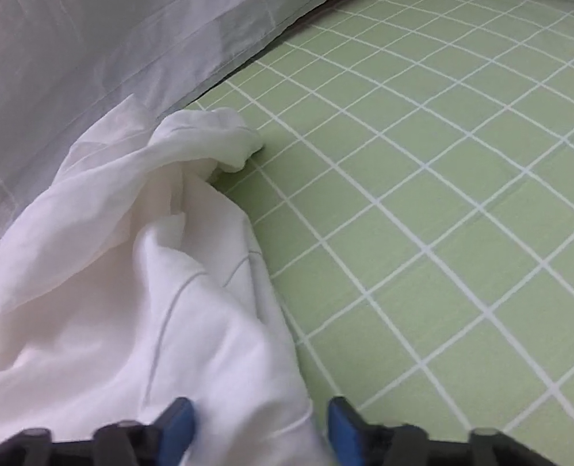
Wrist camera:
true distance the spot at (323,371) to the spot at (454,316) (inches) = 2.6
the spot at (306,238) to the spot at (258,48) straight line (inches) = 10.6
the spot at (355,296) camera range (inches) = 8.3
